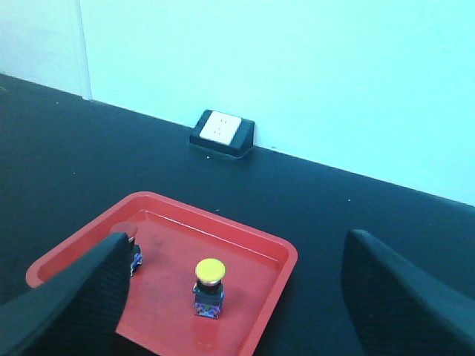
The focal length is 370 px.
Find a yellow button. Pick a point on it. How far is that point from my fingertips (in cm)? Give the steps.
Where the fingertips would meet: at (237, 258), depth ≈ 12.0 cm
Yellow button: at (210, 270), depth ≈ 47.4 cm
Forward = object depth - fingertip depth = 47.4 - 12.0 = 35.4 cm
Right of the fingertips ≈ -3.4 cm
Down from the fingertips ≈ 10.4 cm
Total distance = sqrt(forward^2 + right^2 + down^2) = sqrt(35.4^2 + (-3.4)^2 + 10.4^2) = 37.1 cm
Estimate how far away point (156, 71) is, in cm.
102.2
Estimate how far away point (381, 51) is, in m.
0.752
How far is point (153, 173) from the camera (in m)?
0.820
